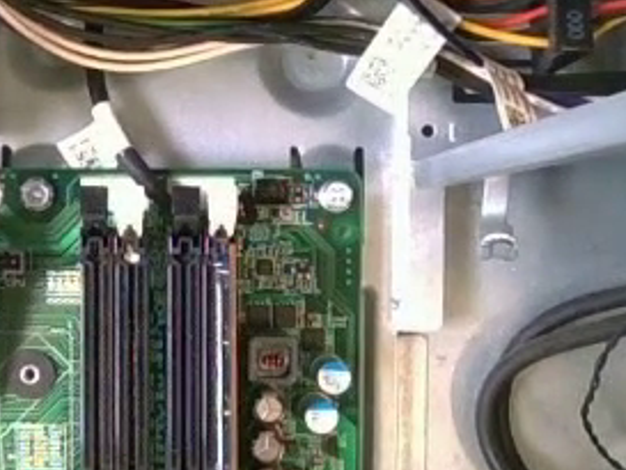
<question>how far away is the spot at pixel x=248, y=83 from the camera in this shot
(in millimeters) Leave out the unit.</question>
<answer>231</answer>
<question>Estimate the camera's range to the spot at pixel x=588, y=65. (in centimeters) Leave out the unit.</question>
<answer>23.9</answer>
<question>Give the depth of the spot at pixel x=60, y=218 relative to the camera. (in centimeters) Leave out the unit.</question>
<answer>21.3</answer>
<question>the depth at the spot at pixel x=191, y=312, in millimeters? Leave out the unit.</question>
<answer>212</answer>
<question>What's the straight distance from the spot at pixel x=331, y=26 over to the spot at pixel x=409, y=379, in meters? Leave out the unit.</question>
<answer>0.092</answer>
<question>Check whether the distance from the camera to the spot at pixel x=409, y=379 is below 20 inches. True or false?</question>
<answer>True.</answer>
